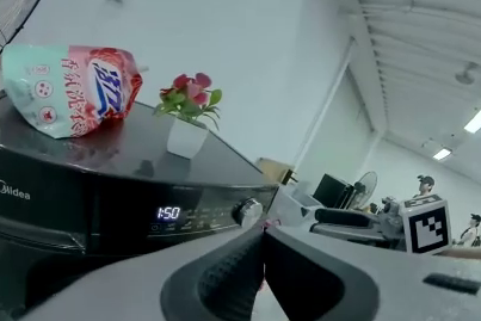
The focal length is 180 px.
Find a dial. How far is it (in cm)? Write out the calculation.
Pixel: (251, 211)
Opposite edges: (236, 223), (257, 202)
Apparent span = sqrt((257 - 236)^2 + (223 - 202)^2) = 30 px
Physical span ≈ 6.2 cm
Depth = focal length * physical span / apparent span = 180 * 6.2 / 30 = 37.2 cm
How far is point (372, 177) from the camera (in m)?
3.103
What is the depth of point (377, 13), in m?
1.559
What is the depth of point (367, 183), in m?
2.968
